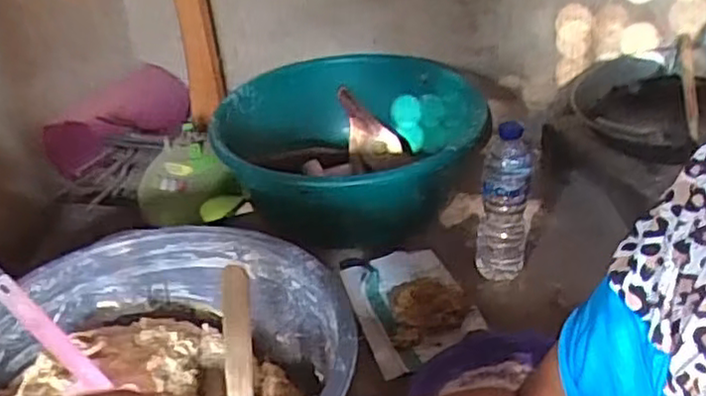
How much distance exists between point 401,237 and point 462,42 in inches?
14.52

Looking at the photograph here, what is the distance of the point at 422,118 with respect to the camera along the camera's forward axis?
122.1cm

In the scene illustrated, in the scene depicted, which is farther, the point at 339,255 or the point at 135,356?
the point at 339,255

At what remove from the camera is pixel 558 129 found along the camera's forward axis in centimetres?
113.1

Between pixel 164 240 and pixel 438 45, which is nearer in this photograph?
pixel 164 240

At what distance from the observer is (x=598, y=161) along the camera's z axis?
3.492 feet

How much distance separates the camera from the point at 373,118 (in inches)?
47.39

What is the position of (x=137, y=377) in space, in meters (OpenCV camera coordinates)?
(-0.218, 0.182, 0.702)

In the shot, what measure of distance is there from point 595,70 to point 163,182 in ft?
2.35

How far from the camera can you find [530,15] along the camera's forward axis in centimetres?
114.0

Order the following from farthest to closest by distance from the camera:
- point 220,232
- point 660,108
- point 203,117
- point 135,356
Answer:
point 203,117 > point 660,108 > point 220,232 > point 135,356

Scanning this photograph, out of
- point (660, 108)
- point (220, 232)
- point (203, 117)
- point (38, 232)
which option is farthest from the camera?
point (203, 117)

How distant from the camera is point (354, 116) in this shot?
3.924 feet

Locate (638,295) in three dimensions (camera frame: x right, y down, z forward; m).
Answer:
(0.122, 0.042, 0.297)

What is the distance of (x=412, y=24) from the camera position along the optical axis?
1180mm

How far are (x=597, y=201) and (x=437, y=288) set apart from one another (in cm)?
28.4

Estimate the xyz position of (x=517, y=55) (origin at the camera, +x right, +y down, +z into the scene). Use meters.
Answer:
(0.281, -0.243, 1.191)

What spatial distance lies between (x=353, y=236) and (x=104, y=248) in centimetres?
36.2

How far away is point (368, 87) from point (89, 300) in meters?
0.60

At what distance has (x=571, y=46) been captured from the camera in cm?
115.1

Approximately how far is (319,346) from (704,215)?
1.775ft

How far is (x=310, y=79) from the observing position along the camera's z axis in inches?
48.31
